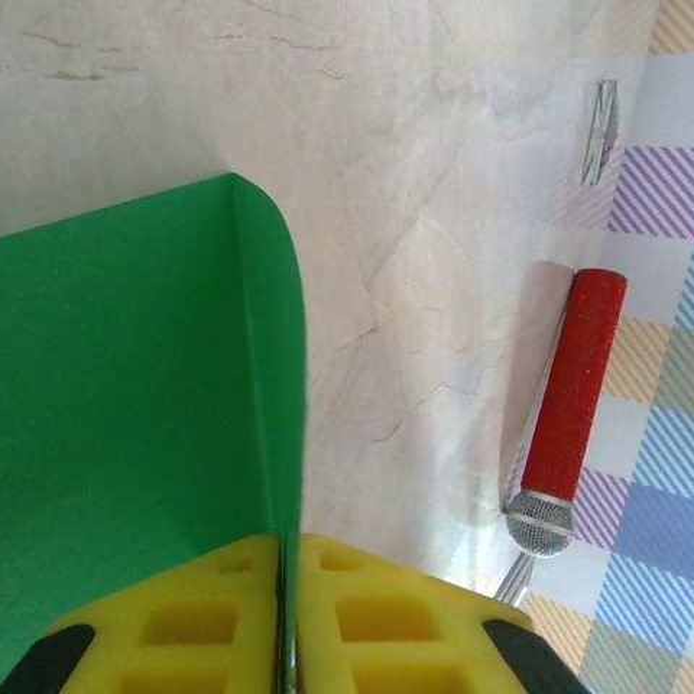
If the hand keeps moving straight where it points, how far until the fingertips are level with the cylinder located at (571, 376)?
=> 32.3 cm
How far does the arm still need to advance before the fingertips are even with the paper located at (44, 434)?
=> 1.1 cm
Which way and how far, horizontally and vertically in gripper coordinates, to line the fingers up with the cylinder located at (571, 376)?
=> right: 23.0 cm; down: 14.3 cm
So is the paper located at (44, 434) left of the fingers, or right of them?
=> left
